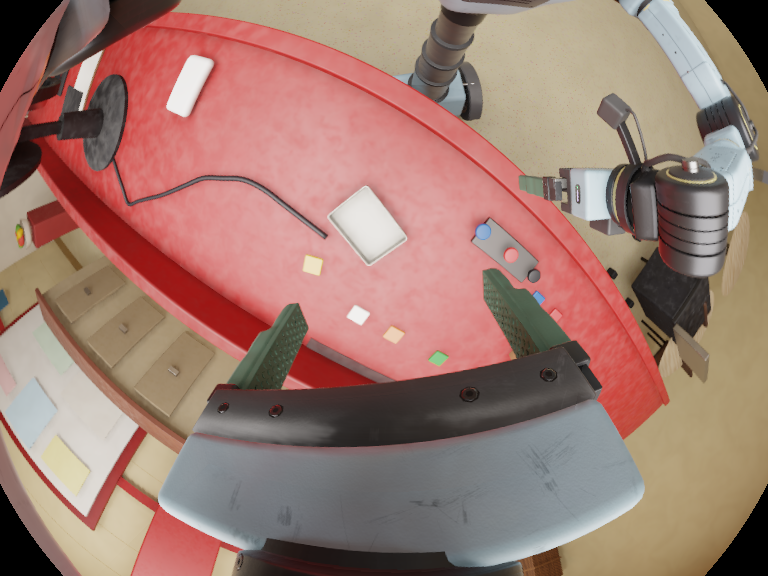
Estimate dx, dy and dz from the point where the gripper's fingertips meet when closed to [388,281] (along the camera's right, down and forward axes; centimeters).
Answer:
(0.8, -2.5, 52.7)

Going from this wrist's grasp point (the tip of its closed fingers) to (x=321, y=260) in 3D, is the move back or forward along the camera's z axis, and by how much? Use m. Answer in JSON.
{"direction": "forward", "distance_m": 0.498}

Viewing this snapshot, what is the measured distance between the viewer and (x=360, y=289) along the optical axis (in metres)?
0.693

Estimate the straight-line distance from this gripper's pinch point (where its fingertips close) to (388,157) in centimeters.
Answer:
49.3

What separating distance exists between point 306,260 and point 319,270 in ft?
0.142

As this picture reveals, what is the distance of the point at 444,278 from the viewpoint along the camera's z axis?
669mm

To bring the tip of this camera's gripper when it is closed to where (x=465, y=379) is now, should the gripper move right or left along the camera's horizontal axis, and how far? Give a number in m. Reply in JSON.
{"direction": "right", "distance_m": 0.016}

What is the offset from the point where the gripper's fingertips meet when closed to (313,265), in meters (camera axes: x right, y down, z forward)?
(-0.187, -0.066, 0.504)

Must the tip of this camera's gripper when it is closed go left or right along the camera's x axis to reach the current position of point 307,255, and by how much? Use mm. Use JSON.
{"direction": "left", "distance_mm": 201}

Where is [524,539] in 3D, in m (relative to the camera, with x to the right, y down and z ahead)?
(0.022, 0.039, 0.022)

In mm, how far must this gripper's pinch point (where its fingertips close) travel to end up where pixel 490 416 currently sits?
108

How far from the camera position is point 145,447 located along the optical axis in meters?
1.379

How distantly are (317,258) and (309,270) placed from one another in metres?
0.042

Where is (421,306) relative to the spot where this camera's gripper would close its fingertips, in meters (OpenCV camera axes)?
(0.100, 0.043, 0.557)

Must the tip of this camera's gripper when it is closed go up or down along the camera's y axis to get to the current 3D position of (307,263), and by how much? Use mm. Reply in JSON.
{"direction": "up", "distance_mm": 72}

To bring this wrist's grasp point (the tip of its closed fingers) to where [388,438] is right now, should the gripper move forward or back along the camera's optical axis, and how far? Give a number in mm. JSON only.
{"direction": "back", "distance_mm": 103}

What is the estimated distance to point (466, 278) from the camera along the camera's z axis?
0.666 m

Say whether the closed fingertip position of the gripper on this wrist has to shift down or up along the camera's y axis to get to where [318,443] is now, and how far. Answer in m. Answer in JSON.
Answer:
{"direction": "down", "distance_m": 0.027}

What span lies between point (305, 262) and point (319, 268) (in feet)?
0.133

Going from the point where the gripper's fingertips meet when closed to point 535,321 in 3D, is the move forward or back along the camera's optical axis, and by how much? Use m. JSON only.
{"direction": "back", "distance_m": 0.064}
